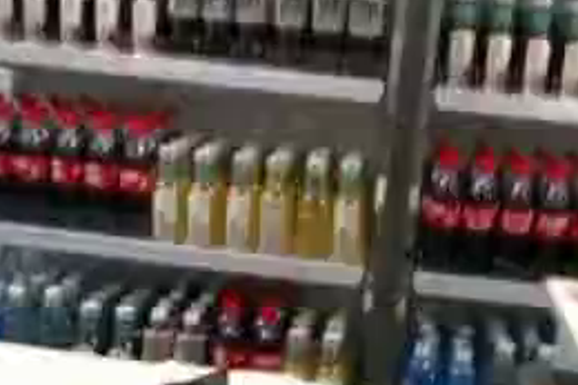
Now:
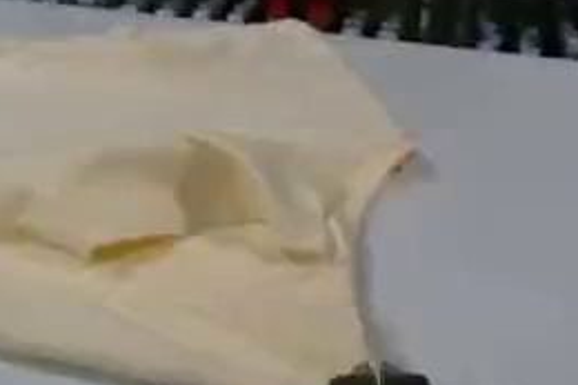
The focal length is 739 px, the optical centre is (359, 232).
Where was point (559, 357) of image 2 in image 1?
out of view
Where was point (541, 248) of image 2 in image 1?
out of view
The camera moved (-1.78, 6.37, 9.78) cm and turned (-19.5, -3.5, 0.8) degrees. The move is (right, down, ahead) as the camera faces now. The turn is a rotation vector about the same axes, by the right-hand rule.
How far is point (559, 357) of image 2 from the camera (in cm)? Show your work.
Match in image 1: out of view, so can't triangulate
Depth ≈ 28.9 cm
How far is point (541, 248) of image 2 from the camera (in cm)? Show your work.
Match in image 1: out of view, so can't triangulate
Depth ≈ 35.9 cm
